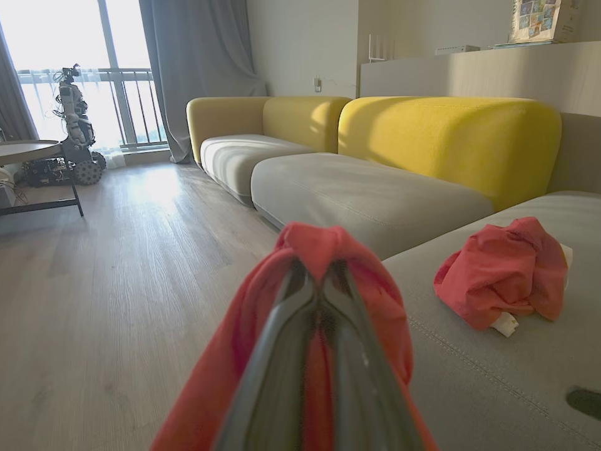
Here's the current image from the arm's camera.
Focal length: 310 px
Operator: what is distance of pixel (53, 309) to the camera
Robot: 114.3 centimeters
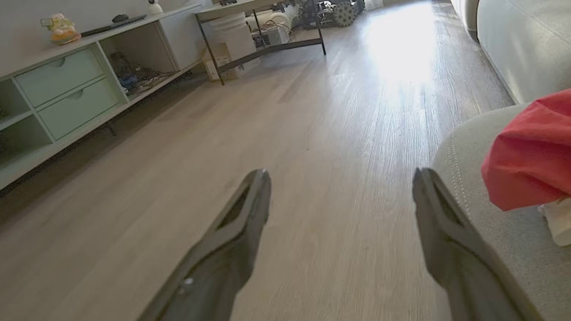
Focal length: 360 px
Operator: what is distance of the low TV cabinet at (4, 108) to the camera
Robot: 159.1 centimeters
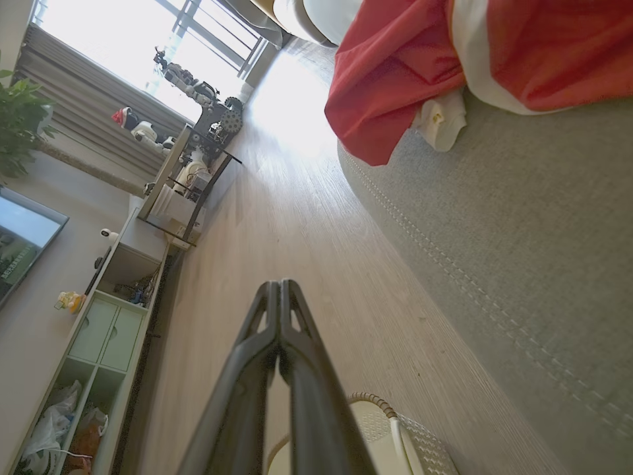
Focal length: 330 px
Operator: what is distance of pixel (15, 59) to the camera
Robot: 277.7 centimeters
